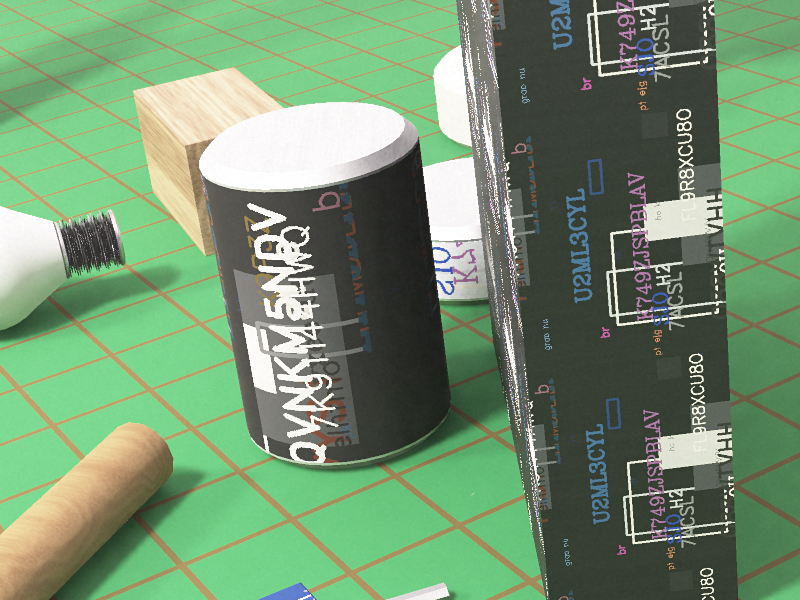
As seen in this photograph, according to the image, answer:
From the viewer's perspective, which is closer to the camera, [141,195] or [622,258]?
[622,258]

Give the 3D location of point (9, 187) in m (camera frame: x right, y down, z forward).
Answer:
(-0.205, -0.059, 0.871)

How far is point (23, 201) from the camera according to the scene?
849 mm

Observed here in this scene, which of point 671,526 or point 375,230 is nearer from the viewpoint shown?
point 671,526

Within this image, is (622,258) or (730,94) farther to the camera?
(730,94)

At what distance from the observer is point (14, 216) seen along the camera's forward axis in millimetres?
694

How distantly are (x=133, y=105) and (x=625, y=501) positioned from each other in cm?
58.6

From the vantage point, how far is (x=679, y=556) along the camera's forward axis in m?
0.465

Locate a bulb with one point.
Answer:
[49, 257]

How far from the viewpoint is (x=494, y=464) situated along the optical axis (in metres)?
0.561

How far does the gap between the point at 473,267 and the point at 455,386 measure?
0.067 metres

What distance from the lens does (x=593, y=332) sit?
0.434 m

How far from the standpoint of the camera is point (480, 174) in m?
0.565

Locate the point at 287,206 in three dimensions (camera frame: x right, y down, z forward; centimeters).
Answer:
(-3.6, -3.0, 52.5)

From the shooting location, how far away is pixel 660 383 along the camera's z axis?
0.441m

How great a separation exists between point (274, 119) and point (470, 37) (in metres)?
0.091

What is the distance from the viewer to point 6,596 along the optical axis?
19.29 inches

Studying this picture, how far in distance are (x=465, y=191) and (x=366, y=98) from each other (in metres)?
0.253
